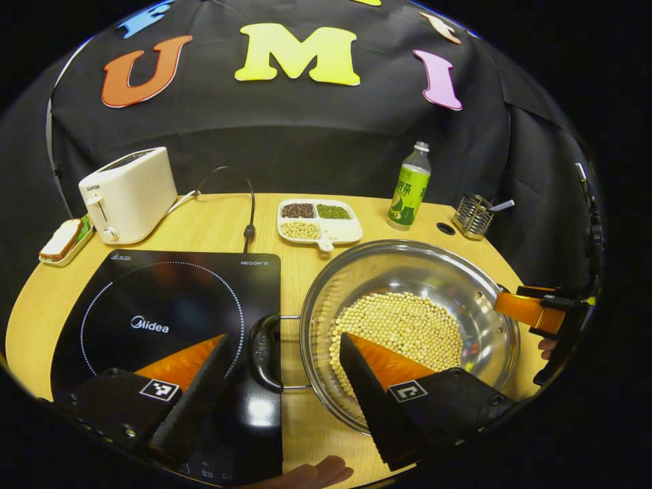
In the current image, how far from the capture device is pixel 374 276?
264 mm

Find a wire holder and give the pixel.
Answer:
(473, 214)

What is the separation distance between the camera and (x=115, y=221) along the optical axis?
0.783 ft

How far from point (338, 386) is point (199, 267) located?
21.2 centimetres

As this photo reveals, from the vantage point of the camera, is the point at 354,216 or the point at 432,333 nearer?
the point at 432,333

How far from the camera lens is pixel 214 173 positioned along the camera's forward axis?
20.75 inches

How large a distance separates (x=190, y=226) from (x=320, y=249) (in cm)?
26.0

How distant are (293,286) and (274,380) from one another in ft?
0.51

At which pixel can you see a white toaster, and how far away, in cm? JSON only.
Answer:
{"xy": [129, 193], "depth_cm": 24.1}

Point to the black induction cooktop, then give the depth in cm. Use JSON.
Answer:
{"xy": [158, 299], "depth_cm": 17.2}

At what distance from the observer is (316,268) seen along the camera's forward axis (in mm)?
311

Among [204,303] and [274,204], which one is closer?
[204,303]

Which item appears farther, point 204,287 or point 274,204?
point 274,204

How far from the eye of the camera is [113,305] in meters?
0.14

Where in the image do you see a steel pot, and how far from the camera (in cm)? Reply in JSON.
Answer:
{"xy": [403, 266], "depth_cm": 27.3}

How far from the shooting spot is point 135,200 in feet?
0.85

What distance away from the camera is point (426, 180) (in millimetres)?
371

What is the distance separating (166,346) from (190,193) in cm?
44.1

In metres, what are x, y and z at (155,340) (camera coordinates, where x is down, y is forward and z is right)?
(0.101, 0.133, -0.150)

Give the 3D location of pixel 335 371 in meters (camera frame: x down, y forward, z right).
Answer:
(0.132, 0.169, 0.014)

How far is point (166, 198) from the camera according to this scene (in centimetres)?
37.4

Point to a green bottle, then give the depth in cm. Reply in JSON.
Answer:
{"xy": [409, 190], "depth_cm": 38.5}
